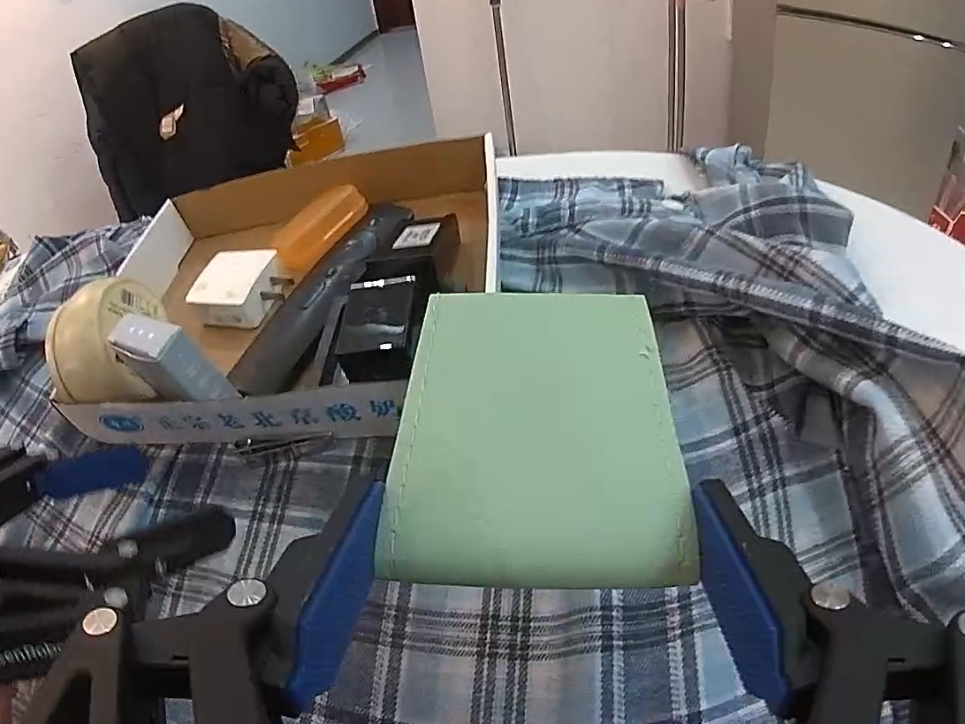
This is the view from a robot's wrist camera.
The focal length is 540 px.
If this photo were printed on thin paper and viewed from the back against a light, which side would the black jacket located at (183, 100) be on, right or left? right
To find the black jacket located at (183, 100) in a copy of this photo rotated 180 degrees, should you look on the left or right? right
